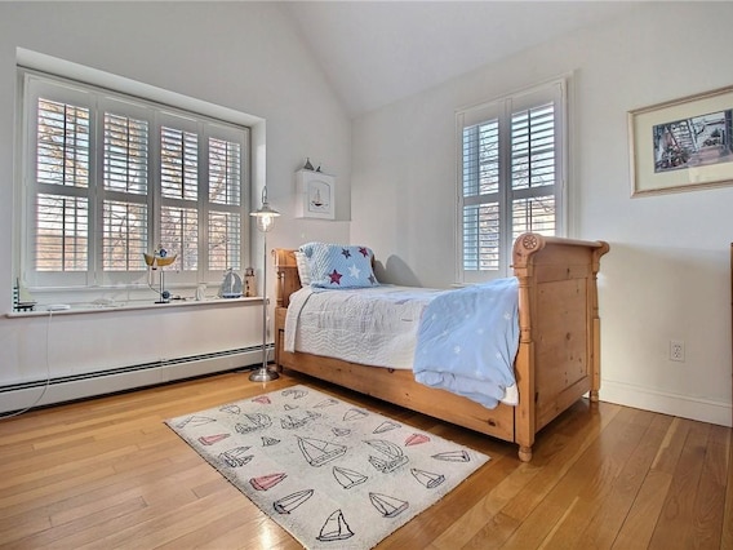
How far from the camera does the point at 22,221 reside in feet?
7.87

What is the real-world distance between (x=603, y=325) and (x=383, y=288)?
1507 millimetres

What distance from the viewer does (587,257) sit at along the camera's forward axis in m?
2.32

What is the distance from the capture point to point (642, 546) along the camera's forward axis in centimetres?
115

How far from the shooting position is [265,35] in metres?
3.33

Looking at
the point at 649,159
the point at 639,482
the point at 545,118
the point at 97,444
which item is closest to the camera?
the point at 639,482

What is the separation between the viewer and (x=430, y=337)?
1.93 m

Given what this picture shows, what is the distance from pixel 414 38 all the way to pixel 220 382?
3.05m

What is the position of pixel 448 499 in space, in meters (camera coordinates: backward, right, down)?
(-1.38, 0.29, 0.80)

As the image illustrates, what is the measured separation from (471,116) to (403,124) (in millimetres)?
720

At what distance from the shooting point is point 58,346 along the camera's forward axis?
230 centimetres

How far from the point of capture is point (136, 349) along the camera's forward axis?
8.47 feet

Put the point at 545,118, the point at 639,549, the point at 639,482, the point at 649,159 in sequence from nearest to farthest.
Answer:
the point at 639,549 < the point at 639,482 < the point at 649,159 < the point at 545,118

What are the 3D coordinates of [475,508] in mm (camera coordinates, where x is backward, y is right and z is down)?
(-1331, 376, 802)

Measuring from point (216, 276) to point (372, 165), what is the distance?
182cm

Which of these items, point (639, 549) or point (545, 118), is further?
point (545, 118)

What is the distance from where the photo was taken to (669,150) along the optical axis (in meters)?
2.18

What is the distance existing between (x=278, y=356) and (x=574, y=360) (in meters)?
2.10

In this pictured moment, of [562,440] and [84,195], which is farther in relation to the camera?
[84,195]

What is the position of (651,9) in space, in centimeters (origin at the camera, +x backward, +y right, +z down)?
(-222, 163, -152)

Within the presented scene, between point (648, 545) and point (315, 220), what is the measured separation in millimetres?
3183

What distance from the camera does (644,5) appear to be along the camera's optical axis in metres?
2.23

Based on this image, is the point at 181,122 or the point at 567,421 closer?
the point at 567,421
